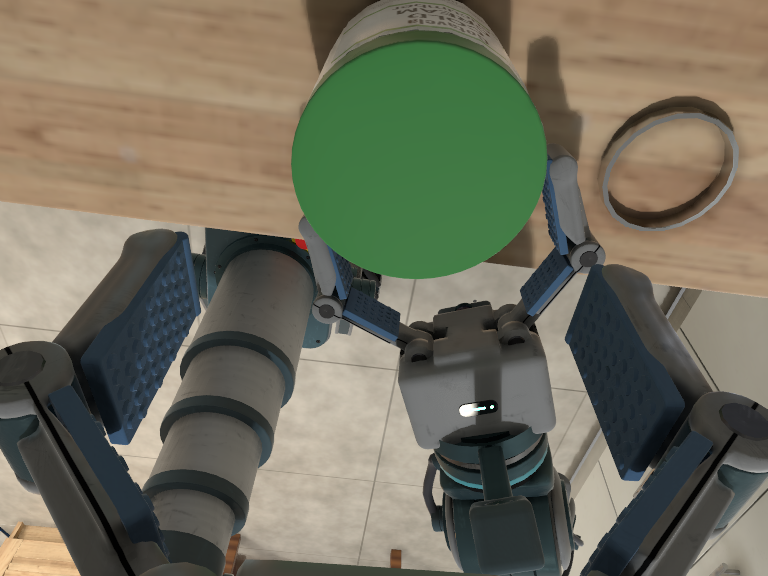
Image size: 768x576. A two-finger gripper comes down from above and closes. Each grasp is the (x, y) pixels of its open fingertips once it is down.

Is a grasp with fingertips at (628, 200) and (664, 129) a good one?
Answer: No

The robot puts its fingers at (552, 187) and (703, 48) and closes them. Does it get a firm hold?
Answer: No

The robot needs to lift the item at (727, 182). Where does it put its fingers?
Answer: [[591, 224], [746, 105]]

